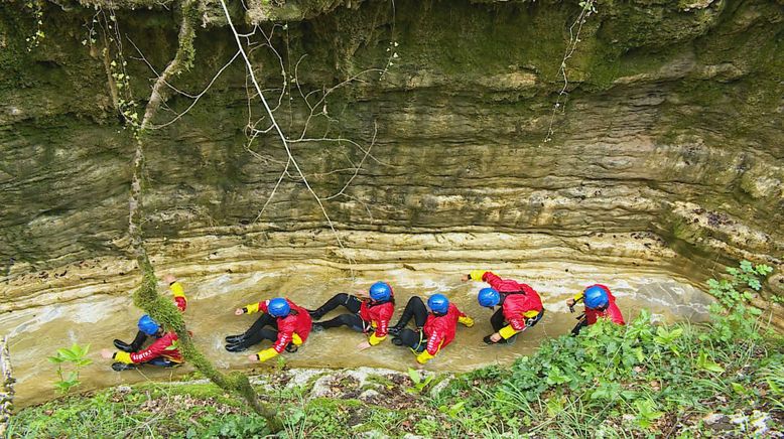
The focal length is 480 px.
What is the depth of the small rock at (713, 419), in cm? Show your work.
Edges: (702, 419), (725, 415)
Real size ≈ 17.3 cm
Size in the image = √((725 - 702)² + (419 - 415)²) = 23 px
Depth = focal length · real size / size in the image = 480 · 17.3 / 23 = 361.0 cm
